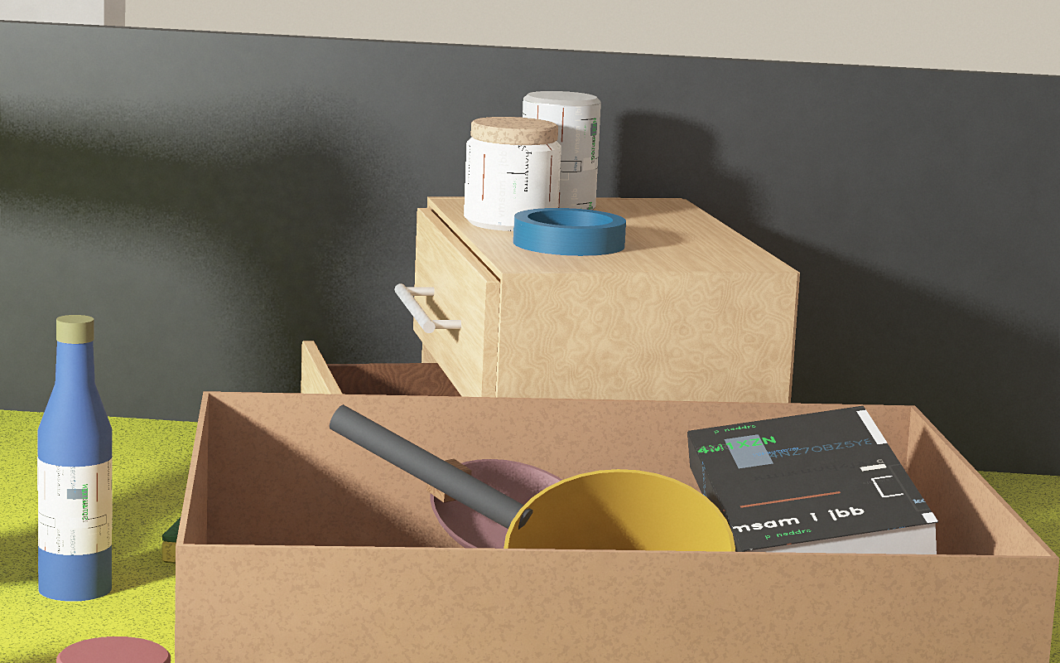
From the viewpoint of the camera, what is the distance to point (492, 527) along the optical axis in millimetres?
1887

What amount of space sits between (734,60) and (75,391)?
795mm

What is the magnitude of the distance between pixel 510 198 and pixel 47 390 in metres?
0.63

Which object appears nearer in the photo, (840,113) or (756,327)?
(756,327)

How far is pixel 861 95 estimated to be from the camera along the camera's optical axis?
92.51 inches

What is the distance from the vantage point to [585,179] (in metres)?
2.23

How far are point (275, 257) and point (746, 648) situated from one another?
966 mm

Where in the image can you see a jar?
(510, 170)

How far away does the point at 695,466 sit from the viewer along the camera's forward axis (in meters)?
1.88

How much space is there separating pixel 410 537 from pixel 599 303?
9.98 inches

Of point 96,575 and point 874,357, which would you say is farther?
point 874,357

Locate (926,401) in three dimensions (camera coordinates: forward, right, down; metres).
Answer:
(2.415, 0.407, 0.072)

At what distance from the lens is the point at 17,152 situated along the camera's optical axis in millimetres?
2425

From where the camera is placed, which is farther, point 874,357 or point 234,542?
point 874,357

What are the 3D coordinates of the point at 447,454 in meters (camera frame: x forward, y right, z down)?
(1.968, -0.069, 0.103)

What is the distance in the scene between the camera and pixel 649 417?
6.485 ft

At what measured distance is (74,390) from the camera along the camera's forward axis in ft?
6.25

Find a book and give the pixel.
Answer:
[811, 486]

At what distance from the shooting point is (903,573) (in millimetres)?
1605
